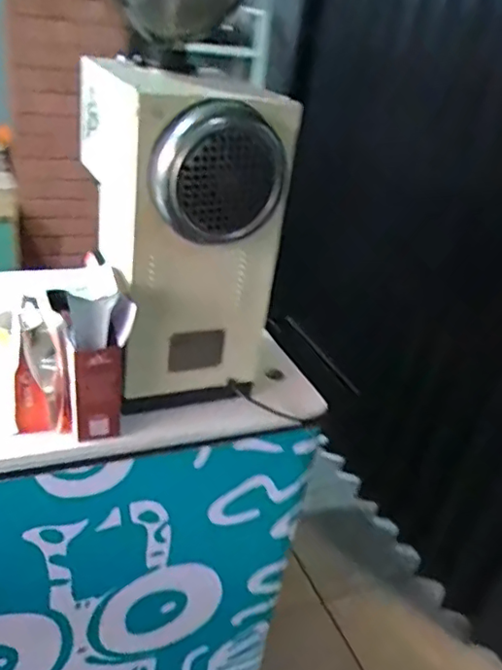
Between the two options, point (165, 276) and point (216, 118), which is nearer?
point (216, 118)

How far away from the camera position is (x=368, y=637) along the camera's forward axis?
1.571m

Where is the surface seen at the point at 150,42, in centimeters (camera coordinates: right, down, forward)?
(-14.6, -42.6, 85.6)

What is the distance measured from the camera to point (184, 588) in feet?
3.371

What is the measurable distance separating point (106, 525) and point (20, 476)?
0.166 metres

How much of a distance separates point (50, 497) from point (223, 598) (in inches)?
17.48

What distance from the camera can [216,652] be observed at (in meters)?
1.167

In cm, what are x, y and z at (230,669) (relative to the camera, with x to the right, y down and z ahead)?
(-4.3, 69.8, 121.3)

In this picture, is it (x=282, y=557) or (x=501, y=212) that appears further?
(x=501, y=212)

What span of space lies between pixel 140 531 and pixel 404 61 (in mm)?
1366

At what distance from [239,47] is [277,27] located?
152 millimetres

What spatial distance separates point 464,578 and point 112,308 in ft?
4.271

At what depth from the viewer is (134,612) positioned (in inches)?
39.72

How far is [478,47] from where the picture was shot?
141.2 centimetres

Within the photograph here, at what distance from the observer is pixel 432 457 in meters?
1.654

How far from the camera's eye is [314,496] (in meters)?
1.782

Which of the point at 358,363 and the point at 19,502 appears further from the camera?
the point at 358,363

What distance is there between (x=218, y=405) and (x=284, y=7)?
1402 mm

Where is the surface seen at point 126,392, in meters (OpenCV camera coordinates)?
(-0.177, 0.082, 0.827)

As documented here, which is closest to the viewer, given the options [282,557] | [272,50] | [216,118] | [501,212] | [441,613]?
[216,118]

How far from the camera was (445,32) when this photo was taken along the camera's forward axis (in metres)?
1.476

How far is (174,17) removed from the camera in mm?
861

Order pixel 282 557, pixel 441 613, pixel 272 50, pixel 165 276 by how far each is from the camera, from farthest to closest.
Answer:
pixel 272 50 > pixel 441 613 > pixel 282 557 > pixel 165 276
